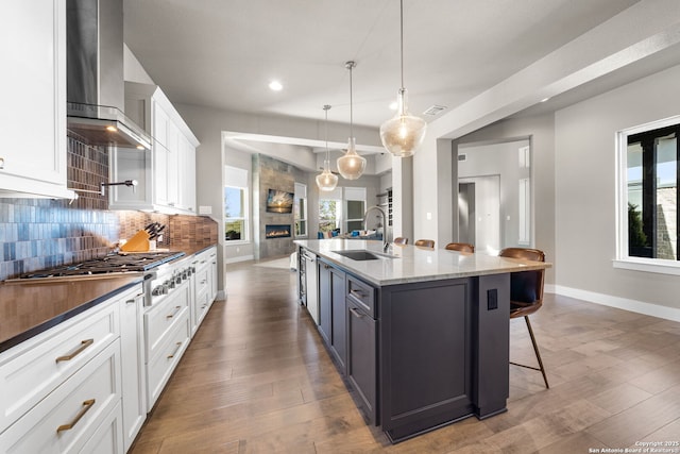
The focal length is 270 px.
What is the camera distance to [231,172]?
7.36 meters

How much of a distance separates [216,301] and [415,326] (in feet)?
11.1

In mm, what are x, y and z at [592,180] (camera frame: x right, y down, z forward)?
(3527, -653, 3783)

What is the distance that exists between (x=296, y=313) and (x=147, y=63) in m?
3.25

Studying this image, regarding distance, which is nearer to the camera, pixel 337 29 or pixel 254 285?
pixel 337 29

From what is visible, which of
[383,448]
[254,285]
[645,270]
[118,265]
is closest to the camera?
[383,448]

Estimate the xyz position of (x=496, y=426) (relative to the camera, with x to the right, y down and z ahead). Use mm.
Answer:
(870, 1108, 1502)

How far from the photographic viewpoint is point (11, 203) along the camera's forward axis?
137 centimetres

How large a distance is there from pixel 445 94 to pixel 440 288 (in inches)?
128

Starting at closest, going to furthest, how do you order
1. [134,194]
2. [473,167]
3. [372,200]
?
[134,194] → [473,167] → [372,200]

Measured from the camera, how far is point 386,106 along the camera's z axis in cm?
415

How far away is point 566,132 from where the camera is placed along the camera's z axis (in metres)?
4.06

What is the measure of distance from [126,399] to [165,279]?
0.66m

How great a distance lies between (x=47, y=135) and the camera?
1.16 m

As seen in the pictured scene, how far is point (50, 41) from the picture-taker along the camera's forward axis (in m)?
1.18

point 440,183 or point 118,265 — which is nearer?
point 118,265

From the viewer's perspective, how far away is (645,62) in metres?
2.89

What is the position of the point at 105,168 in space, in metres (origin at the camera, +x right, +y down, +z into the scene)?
(-1.92, -0.48, 2.21)

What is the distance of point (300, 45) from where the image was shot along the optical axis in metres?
2.64

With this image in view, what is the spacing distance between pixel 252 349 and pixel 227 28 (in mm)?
2870

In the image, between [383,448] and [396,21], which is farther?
[396,21]

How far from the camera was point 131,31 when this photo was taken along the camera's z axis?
2387mm

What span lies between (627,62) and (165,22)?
393 cm
